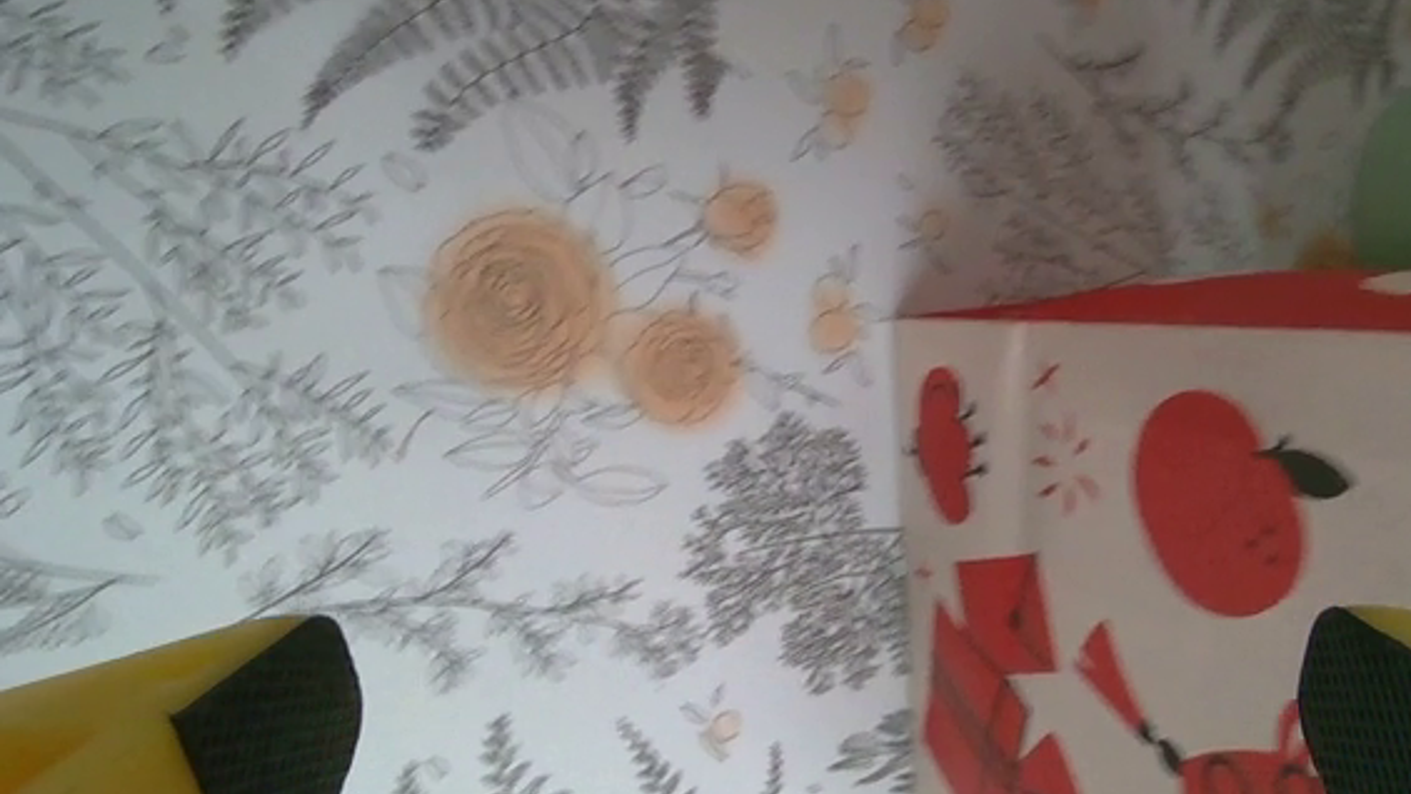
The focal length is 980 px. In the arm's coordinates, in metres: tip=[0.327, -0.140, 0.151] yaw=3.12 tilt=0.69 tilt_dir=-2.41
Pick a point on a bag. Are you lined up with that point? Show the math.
Bag: pixel (1157, 473)
Going straight down, the gripper lands at: (495, 464)
Offset right in the image ≈ 0.097 m
Offset up in the image ≈ 0.002 m
Image right, in the arm's axes = (cos(yaw), sin(yaw)) = (cos(3.12), sin(3.12)) = (-1.000, 0.022)
Image up, in the arm's axes = (-sin(yaw), cos(yaw)) = (-0.022, -1.000)
Move = offset right × image right + offset up × image up = 0.097 × (-1.000, 0.022) + 0.002 × (-0.022, -1.000) = (-0.097, 0.000) m
Goal = tip + move = (0.327, -0.140) + (-0.097, 0.000) = (0.230, -0.140) m
Distance to move = √((-0.097)² + 0.000²) = 0.097 m
Lined up (within 0.02 m)? 0.097 ≥ 0.02, so no
